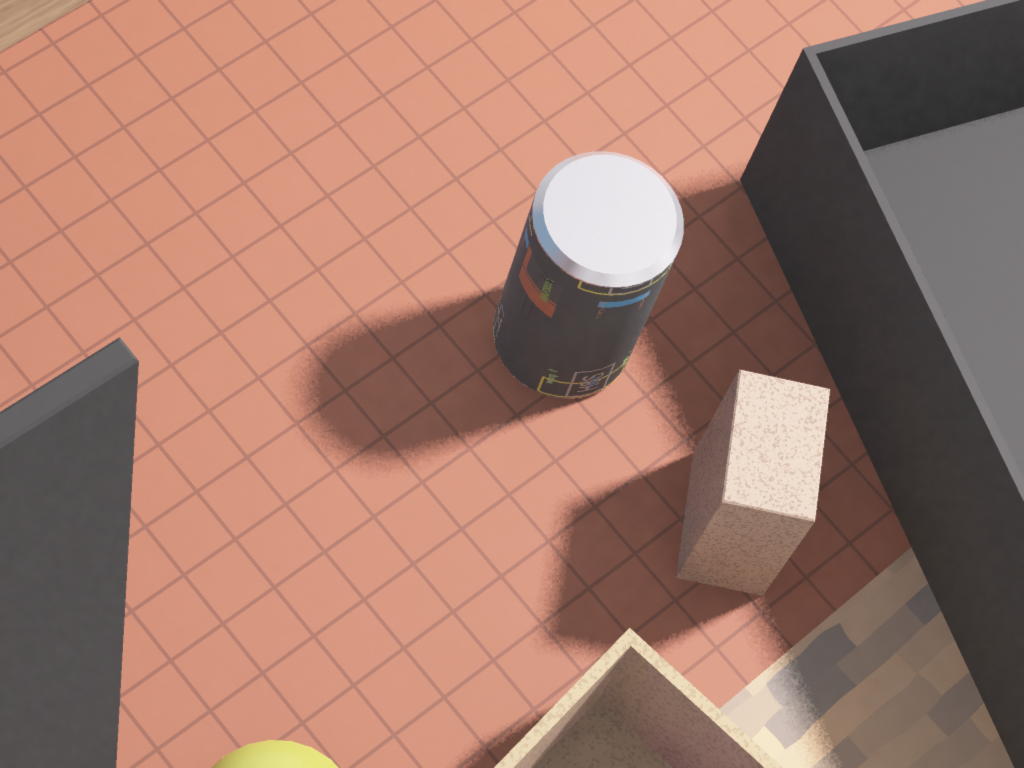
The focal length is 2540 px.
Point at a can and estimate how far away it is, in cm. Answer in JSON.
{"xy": [586, 273], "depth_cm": 107.0}
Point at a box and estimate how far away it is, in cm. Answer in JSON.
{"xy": [753, 483], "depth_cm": 107.3}
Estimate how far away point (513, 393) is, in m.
1.176
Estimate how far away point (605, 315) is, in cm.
109.7
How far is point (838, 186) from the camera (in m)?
1.140
